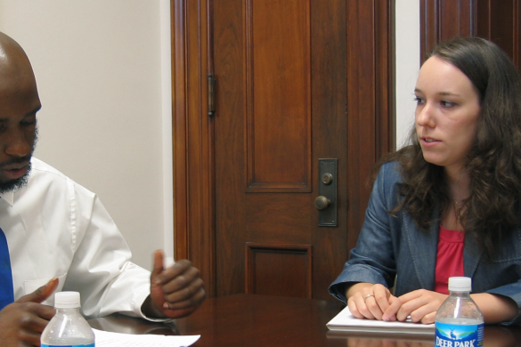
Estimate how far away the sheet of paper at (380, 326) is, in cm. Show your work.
Edge pixels: (328, 321), (435, 326)
Physical span ~ 21.9 cm
Span in the image = sqrt((435 - 328)**2 + (326 - 321)**2) = 107 px
Focal length ~ 640 px
Distance from the camera = focal length * physical span / span in the image = 640 * 21.9 / 107 = 131.0 cm
